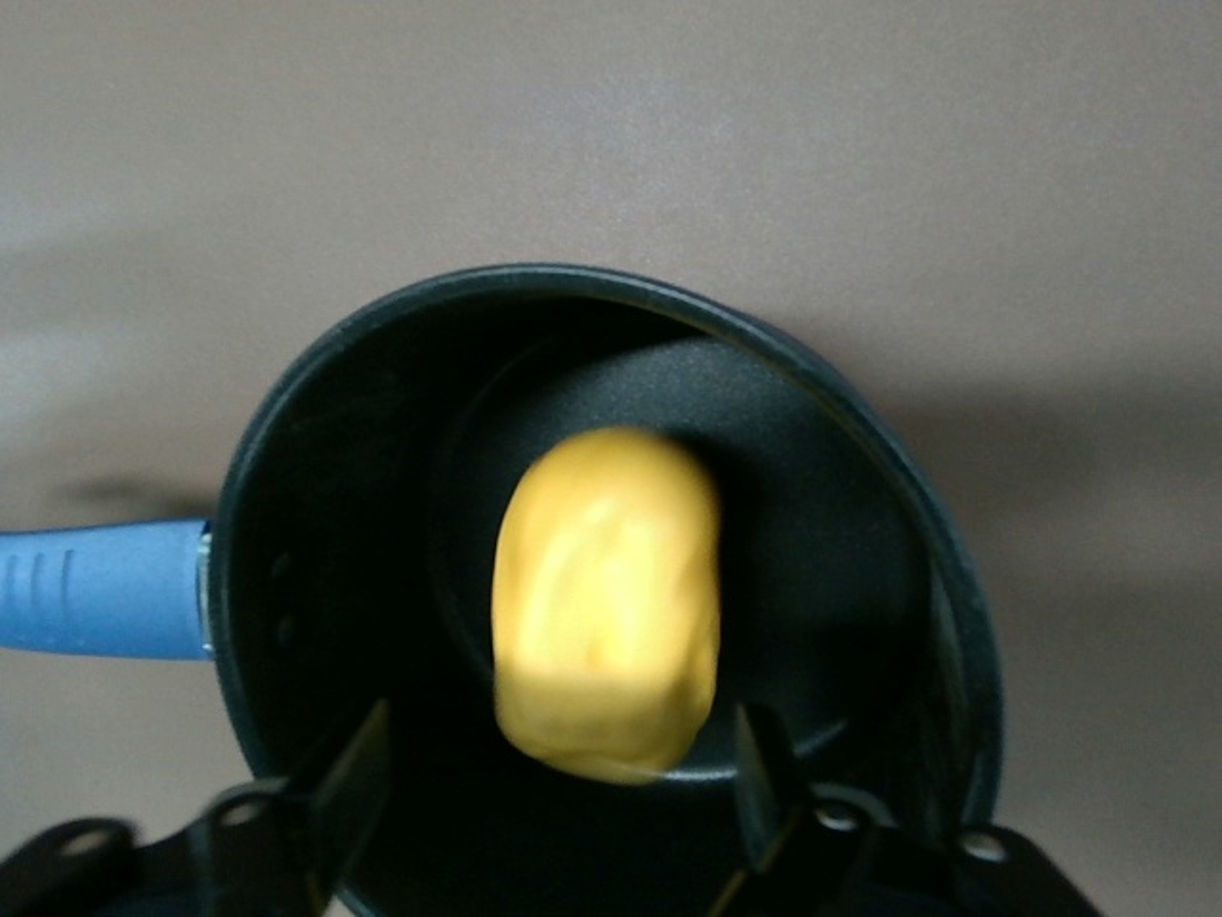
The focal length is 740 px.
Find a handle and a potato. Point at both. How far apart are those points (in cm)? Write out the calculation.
Handle: at (96, 595), depth: about 18.0 cm
Potato: at (608, 602), depth: about 16.1 cm
Gap in the image plane: about 12.6 cm
Depth gap = 18.0 - 16.1 = 1.9 cm
Total distance = sqrt(gap in the image plane^2 + depth gap^2) = sqrt(12.6^2 + 1.9^2) = 12.7 cm
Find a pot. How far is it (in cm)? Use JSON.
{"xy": [308, 480], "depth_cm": 18.1}
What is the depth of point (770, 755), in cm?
12.9
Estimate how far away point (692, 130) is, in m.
0.199
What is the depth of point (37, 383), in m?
0.290
